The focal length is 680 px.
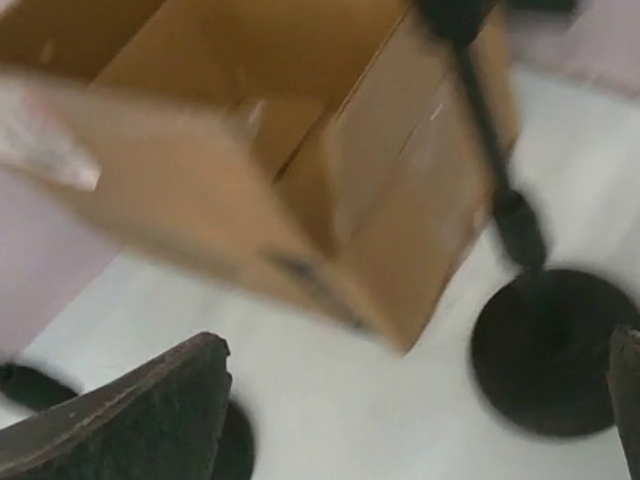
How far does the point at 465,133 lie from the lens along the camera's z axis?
41.1 centimetres

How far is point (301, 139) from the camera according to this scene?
1.959ft

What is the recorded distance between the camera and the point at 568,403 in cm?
35.7

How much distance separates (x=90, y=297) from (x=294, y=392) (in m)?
0.230

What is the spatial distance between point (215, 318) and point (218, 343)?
384 millimetres

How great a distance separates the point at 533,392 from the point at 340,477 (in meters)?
0.127

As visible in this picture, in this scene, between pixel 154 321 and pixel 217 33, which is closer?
pixel 154 321

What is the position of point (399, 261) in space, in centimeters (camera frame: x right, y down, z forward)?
(4.6, 1.2, 38.6)

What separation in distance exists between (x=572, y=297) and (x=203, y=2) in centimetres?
39.2

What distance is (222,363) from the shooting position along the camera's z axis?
14.7 cm

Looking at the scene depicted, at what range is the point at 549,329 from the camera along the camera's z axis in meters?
0.377

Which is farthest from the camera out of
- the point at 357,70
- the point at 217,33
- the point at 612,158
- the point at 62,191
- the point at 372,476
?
the point at 217,33

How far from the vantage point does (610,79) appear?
0.501 metres

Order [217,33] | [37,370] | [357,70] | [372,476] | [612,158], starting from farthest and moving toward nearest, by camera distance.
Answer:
[217,33], [357,70], [612,158], [372,476], [37,370]

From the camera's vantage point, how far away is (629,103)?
1.569 feet

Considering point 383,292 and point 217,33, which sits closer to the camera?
point 383,292

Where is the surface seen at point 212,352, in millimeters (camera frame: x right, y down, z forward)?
(-21, 23, 140)

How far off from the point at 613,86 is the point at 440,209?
19.9cm

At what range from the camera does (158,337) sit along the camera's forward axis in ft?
1.766

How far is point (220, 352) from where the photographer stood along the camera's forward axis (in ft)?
0.486

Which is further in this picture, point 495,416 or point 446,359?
point 446,359

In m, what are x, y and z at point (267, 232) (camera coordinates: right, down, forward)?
(-0.024, -0.003, 0.343)

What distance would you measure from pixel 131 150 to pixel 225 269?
0.432 feet
